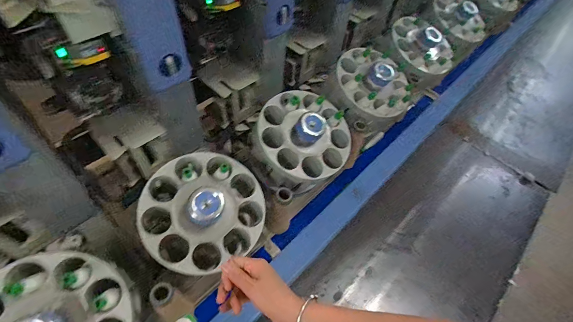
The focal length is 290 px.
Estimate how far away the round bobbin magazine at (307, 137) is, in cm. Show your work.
Edges: (252, 138), (351, 138)
Actual size: about 24.6 cm
Apparent size = 351 - 252 = 99 px
Depth = focal length * actual size / apparent size = 290 * 24.6 / 99 = 72.1 cm
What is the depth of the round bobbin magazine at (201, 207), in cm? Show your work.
Edges: (136, 214), (265, 214)
Actual size: about 26.0 cm
Apparent size = 265 - 136 = 129 px
Depth = focal length * actual size / apparent size = 290 * 26.0 / 129 = 58.4 cm
